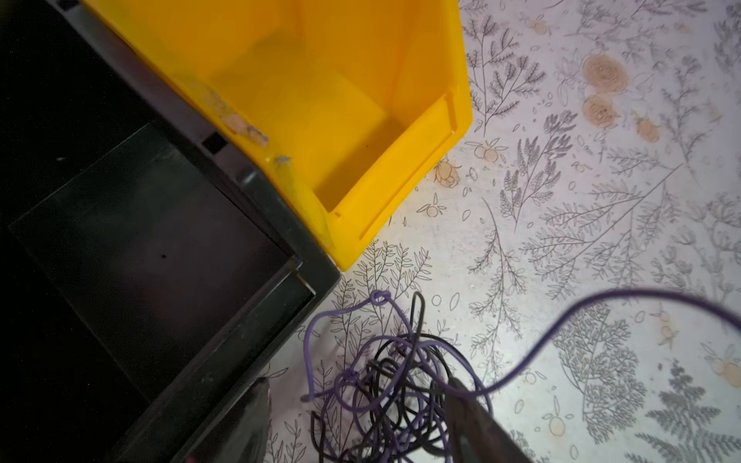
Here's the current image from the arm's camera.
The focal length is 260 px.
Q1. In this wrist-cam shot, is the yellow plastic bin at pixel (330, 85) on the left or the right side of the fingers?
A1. Left

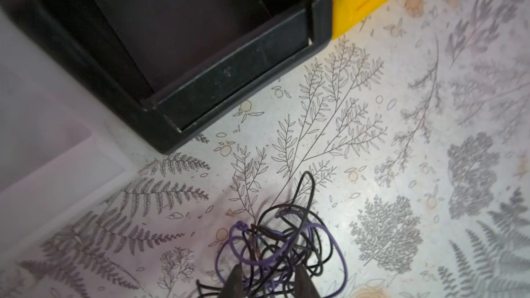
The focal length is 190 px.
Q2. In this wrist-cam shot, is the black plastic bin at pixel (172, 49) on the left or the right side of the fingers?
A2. Left

